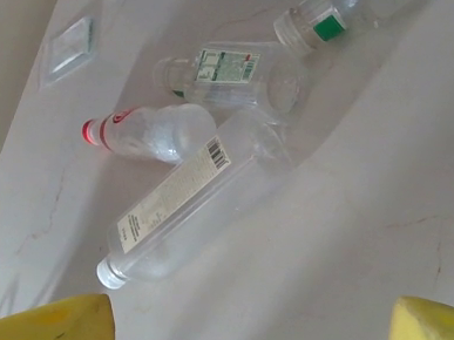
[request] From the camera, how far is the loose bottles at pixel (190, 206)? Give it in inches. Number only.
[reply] 14.3
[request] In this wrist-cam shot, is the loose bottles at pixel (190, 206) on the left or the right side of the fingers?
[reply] left
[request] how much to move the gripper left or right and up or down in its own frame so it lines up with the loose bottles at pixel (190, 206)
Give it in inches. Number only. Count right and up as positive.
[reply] (-1.8, -5.0)
